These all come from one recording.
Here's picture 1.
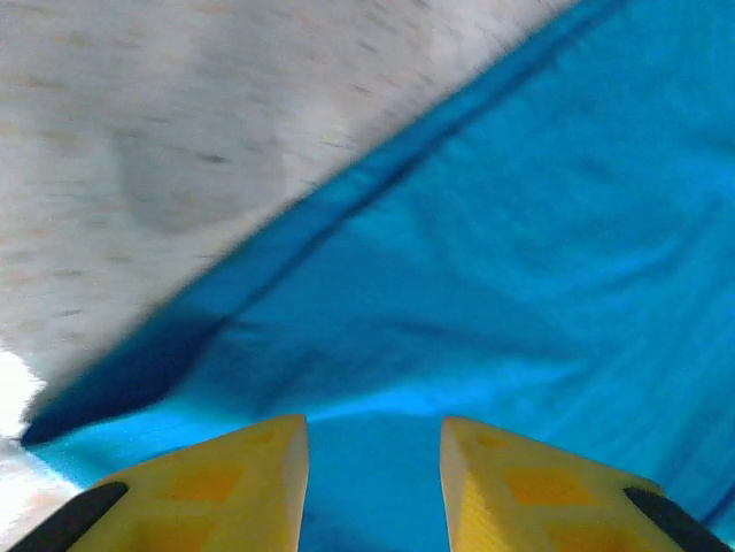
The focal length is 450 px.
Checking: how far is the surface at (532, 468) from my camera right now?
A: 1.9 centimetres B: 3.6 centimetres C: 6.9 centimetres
C
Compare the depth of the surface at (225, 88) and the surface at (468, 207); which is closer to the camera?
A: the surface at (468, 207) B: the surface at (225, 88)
B
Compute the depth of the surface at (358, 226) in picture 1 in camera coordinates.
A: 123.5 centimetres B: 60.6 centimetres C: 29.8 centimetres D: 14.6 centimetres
D
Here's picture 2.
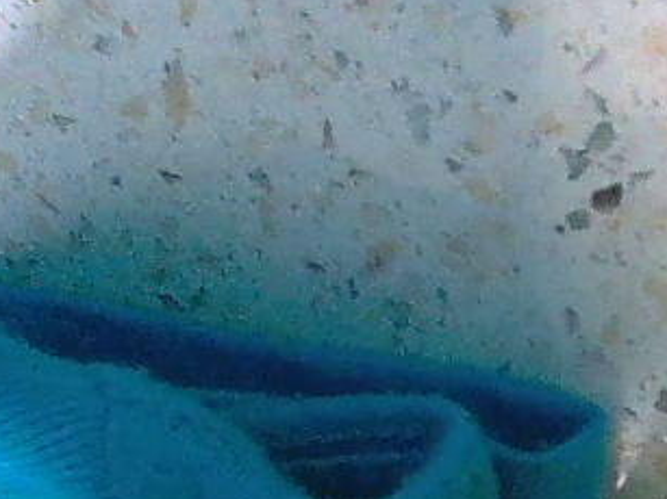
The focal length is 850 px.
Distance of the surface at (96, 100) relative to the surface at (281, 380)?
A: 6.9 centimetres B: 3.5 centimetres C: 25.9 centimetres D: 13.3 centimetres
B
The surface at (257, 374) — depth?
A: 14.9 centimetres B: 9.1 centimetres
B
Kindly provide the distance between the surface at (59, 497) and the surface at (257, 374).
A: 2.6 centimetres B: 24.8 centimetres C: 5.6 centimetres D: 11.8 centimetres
A
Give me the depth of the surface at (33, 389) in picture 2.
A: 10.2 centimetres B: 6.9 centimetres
B
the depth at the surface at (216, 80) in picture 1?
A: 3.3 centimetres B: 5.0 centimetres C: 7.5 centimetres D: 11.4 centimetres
D
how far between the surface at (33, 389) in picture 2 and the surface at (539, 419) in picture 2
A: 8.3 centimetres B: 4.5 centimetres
B
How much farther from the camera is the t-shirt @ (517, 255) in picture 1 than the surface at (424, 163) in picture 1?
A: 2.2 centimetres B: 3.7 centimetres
B
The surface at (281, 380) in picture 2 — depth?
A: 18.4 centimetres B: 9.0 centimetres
B
